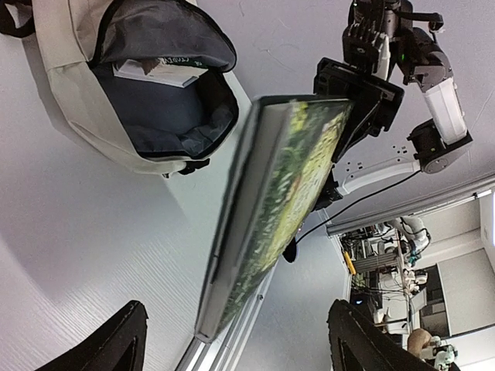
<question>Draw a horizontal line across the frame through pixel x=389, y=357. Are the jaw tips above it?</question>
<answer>Yes</answer>
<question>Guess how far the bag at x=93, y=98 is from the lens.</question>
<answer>About 26.8 cm</answer>
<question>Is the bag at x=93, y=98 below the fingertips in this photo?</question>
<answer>No</answer>
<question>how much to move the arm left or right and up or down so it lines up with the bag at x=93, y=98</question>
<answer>17.5 cm left / 5.9 cm up</answer>
